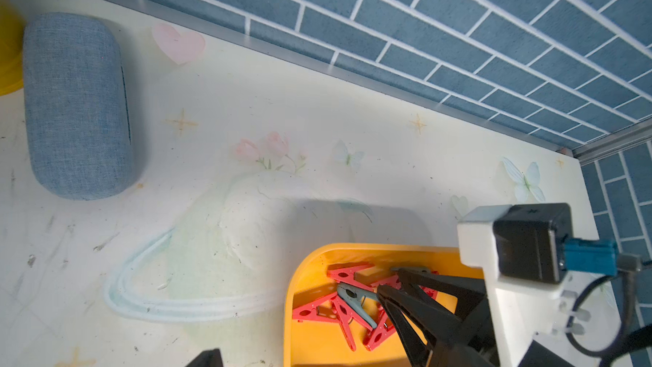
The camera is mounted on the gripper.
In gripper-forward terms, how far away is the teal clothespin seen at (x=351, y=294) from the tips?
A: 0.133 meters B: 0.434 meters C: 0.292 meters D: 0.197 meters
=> A
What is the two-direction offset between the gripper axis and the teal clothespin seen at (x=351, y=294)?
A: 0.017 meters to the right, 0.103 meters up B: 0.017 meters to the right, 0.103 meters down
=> B
